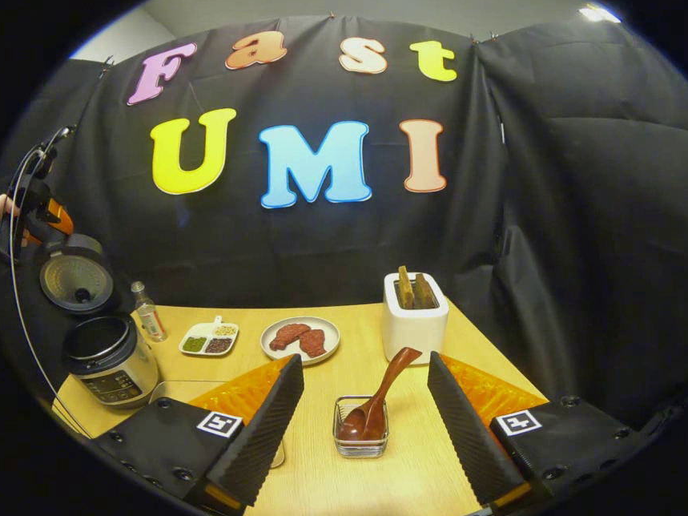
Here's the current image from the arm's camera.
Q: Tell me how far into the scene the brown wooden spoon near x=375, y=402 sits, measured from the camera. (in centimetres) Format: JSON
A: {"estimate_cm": 29.7}
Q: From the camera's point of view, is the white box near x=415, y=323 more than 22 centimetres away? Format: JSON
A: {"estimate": true}
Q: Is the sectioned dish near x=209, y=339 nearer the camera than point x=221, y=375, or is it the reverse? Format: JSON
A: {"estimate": "point x=221, y=375"}
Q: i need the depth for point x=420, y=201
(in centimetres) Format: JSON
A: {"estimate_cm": 83.9}
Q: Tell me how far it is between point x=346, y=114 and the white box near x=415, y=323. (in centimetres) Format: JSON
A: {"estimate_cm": 73.5}
